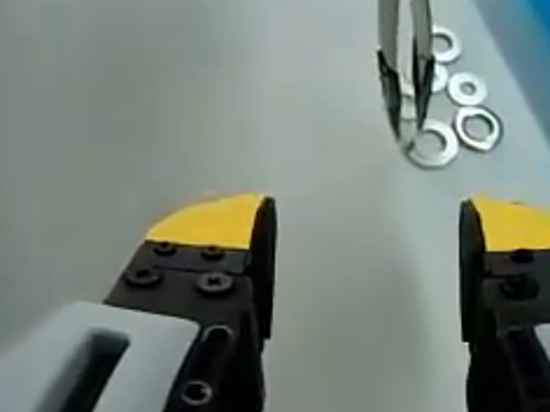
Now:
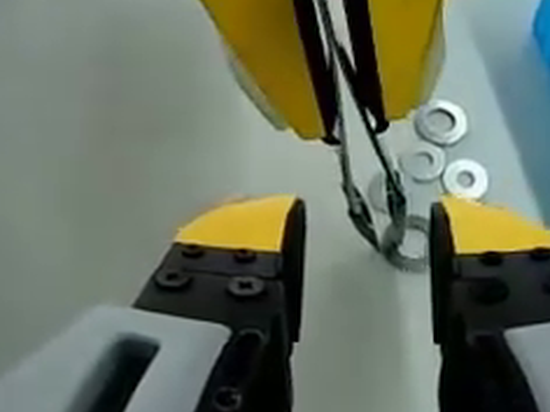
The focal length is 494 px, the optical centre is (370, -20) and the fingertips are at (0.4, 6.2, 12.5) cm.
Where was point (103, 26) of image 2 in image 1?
[110, 1]
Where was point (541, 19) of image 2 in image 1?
out of view
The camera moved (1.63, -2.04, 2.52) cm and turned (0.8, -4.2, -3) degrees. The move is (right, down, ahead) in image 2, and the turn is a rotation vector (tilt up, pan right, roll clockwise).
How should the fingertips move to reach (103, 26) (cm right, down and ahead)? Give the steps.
Match in image 1: (110, 1)
Lens distortion: too large to triangulate
Depth ≈ 19.4 cm
Right of the camera ≈ -11.8 cm
Down from the camera ≈ 2.0 cm
Offset = (right, down, depth) - fingertips = (-11.8, 2.0, 19.4) - (0.4, 6.2, 12.5) = (-12.2, -4.2, 6.9) cm
If I closed now, would that point be between the fingertips? no
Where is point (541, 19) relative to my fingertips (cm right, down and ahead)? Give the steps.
Match in image 1: out of view, so can't triangulate
Depth ≈ 20.0 cm
Right of the camera ≈ 7.2 cm
Down from the camera ≈ 1.7 cm
Offset = (right, down, depth) - fingertips = (7.2, 1.7, 20.0) - (0.4, 6.2, 12.5) = (6.8, -4.5, 7.5) cm
If I closed now, would that point be between the fingertips? no
